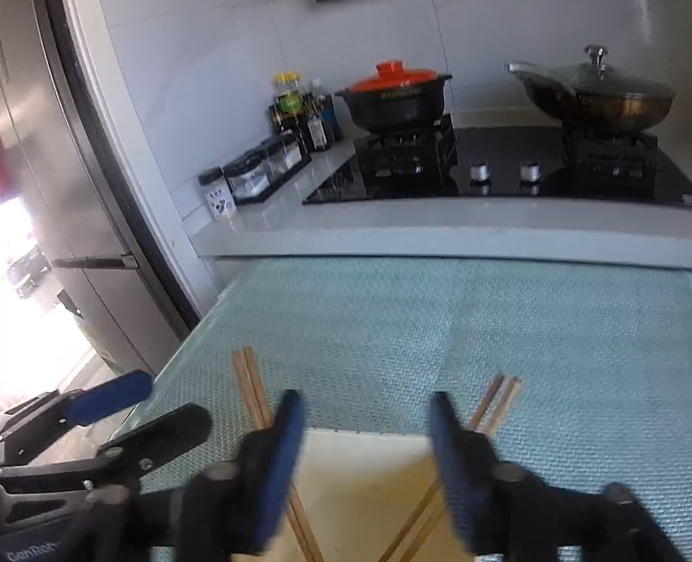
(1) Let me know the depth of the spot at x=187, y=473.
Options: 76.7 cm | 35.5 cm
Solution: 35.5 cm
(2) Between the spot at x=97, y=282 and the spot at x=321, y=495, which is at greater depth?
Options: the spot at x=97, y=282 | the spot at x=321, y=495
Solution: the spot at x=97, y=282
(3) How far does the cream utensil holder located at x=371, y=489 lie from the point of view of this shot?
Options: 6.5 cm | 22.2 cm | 3.5 cm | 12.0 cm
Solution: 22.2 cm
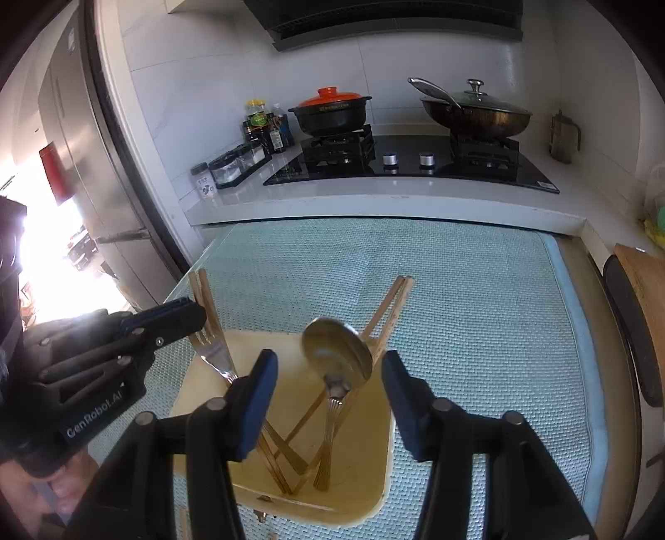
(4) Let me know the depth of the green mat located at x=457, y=291.
Options: 19.6 cm | 33.1 cm | 55.7 cm | 11.7 cm
Solution: 33.1 cm
(5) Between the spot at x=253, y=271 and the spot at x=294, y=106, which is at greater depth?
Options: the spot at x=294, y=106 | the spot at x=253, y=271
Solution: the spot at x=294, y=106
(6) How far does the spot at x=494, y=428 lie from the point of view of this shot?
Options: 6.2 cm | 13.5 cm
Solution: 6.2 cm
